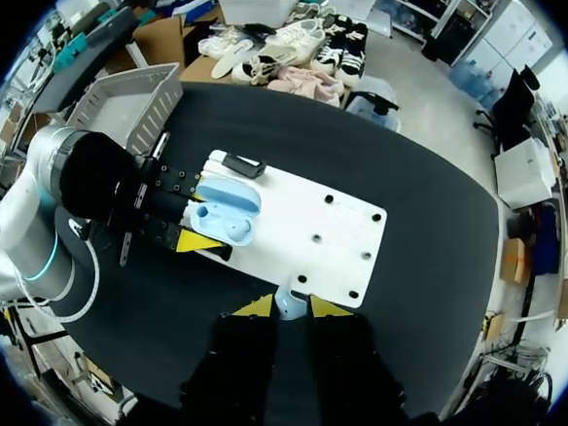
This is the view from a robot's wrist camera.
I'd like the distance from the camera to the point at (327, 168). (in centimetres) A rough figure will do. 32cm
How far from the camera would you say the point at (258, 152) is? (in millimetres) 321mm
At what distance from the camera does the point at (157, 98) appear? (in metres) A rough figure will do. 0.27m
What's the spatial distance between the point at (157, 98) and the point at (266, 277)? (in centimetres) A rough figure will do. 36cm
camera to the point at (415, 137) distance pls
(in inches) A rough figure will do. 48in
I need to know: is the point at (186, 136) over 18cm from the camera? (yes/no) yes
